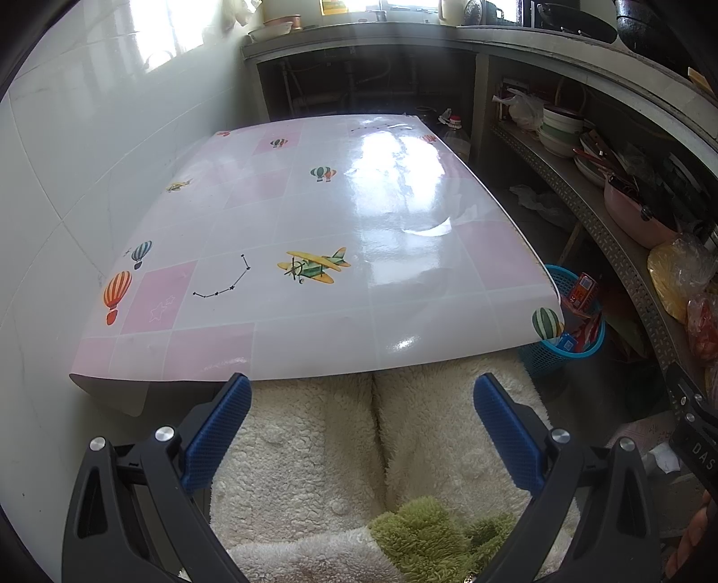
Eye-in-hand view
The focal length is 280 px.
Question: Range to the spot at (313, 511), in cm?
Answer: 15.8

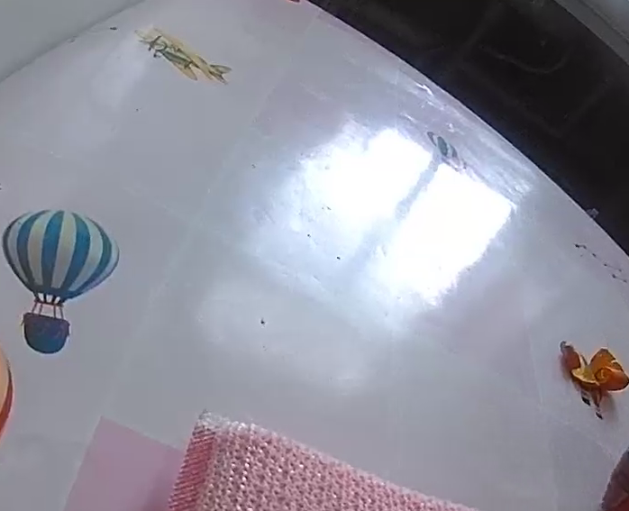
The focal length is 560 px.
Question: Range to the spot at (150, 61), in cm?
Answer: 30.9

